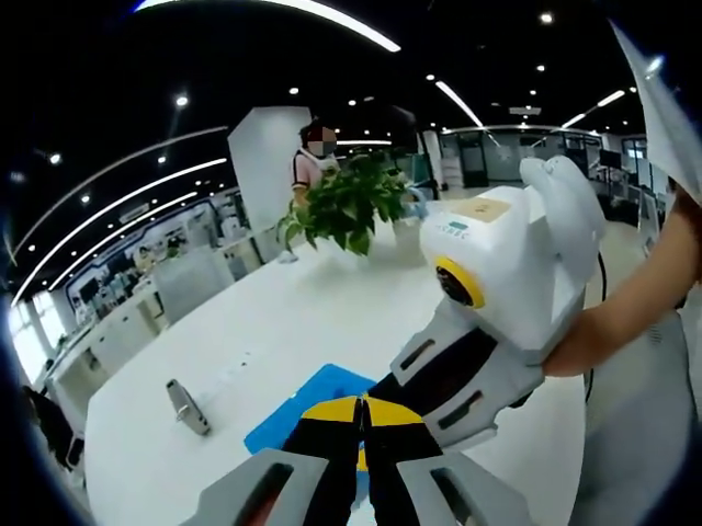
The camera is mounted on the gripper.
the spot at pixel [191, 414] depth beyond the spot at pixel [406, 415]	159 millimetres
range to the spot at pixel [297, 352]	431 millimetres
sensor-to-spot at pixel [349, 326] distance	474 millimetres
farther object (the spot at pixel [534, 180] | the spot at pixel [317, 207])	the spot at pixel [317, 207]
